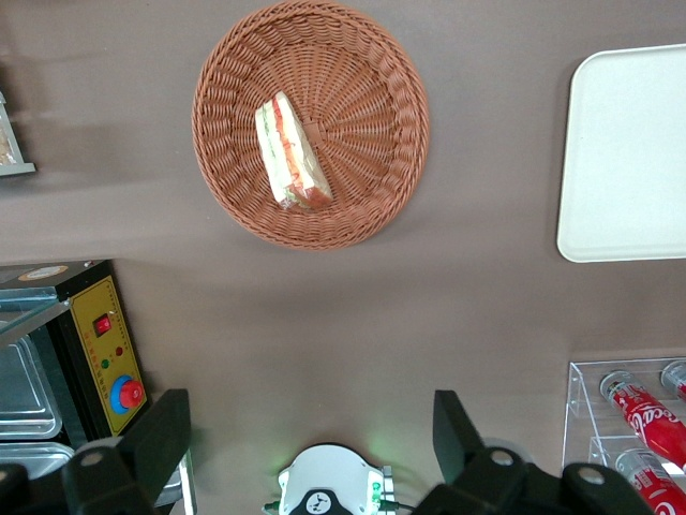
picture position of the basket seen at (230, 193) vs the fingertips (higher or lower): Higher.
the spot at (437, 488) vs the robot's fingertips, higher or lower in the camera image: Lower.
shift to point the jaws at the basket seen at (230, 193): Left by 13.8 cm and up by 7.8 cm.
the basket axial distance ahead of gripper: 40.8 cm.
